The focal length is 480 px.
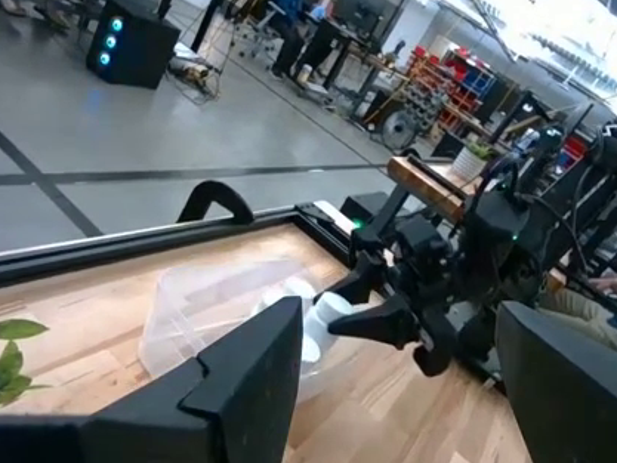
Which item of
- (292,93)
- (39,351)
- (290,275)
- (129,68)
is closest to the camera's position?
(39,351)

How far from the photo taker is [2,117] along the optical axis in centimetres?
253.8

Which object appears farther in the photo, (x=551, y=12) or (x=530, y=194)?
(x=551, y=12)

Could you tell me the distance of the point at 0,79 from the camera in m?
2.86

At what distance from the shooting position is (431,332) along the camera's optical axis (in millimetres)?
444

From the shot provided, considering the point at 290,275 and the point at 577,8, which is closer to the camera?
the point at 290,275

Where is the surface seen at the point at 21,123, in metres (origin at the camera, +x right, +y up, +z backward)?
(-1.425, 0.539, -2.570)

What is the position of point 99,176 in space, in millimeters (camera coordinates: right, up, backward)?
(-1025, 270, -2508)

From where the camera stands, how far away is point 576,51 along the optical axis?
177.57 inches

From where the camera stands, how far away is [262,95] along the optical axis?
5.42 meters

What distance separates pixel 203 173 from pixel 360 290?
2.71 meters

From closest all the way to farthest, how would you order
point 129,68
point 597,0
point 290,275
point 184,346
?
point 184,346 → point 290,275 → point 129,68 → point 597,0

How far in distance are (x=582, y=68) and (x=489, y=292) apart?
16.552 feet

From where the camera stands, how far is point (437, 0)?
4.99 metres

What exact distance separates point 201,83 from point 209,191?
4.07m

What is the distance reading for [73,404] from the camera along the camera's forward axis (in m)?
0.39

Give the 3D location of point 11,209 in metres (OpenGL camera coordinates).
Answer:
(-1.146, 0.085, -1.993)

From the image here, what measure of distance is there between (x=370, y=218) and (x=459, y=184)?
1.642 ft

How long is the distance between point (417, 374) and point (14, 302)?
476 millimetres

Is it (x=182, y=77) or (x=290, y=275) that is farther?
(x=182, y=77)

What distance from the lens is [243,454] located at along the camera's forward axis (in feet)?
0.23

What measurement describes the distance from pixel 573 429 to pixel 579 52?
547.6cm

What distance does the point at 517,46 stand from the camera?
15.673ft
